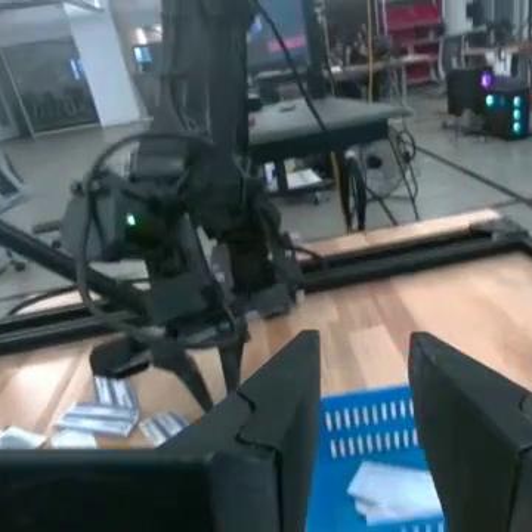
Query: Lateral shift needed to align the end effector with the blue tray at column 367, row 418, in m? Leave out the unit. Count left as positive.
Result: -0.026
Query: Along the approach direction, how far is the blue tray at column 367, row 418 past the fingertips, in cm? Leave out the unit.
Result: 20.4
